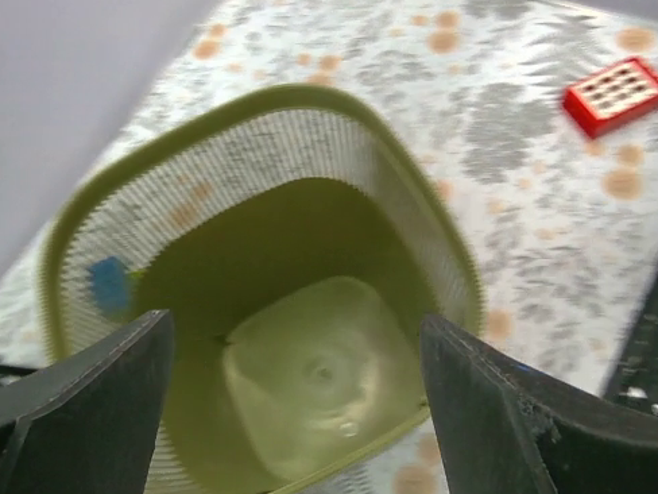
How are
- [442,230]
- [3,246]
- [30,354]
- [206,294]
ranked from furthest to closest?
[3,246], [30,354], [206,294], [442,230]

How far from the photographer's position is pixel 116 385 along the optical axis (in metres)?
0.10

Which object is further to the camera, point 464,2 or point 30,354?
point 464,2

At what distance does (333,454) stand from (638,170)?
1.536 feet

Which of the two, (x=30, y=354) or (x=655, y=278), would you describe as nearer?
(x=655, y=278)

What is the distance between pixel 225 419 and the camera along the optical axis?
21.66 inches

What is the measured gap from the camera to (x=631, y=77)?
637mm

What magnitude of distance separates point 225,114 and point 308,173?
9.5 cm

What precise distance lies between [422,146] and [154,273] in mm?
387

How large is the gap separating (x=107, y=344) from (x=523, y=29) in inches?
30.13

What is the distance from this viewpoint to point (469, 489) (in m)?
0.11

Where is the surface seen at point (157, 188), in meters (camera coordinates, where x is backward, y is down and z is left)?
(-0.390, -0.044, 0.129)

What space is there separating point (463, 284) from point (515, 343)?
0.953 ft

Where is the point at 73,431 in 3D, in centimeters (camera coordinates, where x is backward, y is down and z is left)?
(-8.3, 3.0, 4.2)

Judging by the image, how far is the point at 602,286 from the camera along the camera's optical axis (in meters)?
0.57

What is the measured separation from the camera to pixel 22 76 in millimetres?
631

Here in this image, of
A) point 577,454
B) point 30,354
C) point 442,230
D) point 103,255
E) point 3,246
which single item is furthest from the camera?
point 3,246

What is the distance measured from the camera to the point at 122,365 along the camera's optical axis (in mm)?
106

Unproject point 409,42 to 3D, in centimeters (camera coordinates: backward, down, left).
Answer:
(-75.6, -28.7, -11.2)

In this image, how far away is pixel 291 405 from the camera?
1.868 feet

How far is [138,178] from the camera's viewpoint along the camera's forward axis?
14.80 inches

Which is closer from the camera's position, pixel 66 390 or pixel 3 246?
pixel 66 390

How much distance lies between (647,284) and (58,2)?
753mm
